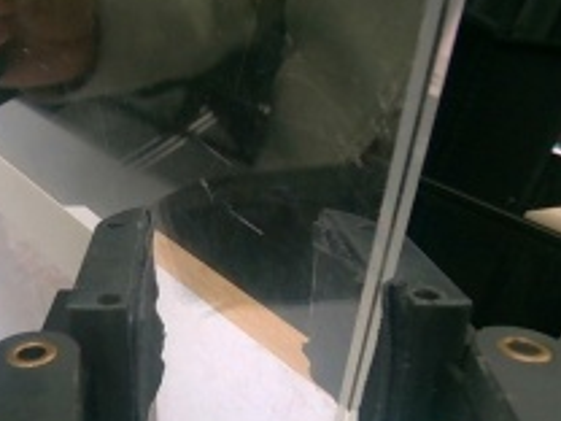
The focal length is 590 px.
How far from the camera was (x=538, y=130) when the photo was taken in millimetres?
1794

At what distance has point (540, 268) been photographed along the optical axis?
5.698 ft

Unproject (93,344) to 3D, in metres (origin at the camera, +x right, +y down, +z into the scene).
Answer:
(-0.024, 0.017, 0.073)

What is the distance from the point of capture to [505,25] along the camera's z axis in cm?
206.6

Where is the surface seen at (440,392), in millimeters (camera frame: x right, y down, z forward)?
(21, 24, 83)

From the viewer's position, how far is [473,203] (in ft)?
3.884

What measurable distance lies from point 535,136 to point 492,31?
0.369 m

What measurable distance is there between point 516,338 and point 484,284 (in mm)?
1824

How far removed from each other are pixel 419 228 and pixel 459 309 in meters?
1.967

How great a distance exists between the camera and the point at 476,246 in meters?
1.839

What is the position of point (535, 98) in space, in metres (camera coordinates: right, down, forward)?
(0.716, -0.320, 1.815)

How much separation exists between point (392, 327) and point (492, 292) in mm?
1818

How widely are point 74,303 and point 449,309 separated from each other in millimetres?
49

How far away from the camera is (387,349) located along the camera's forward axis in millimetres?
84

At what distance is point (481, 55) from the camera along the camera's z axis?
1967mm

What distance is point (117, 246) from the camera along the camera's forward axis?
3.57 inches

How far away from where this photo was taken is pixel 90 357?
7.3cm

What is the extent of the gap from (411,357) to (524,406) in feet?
0.061
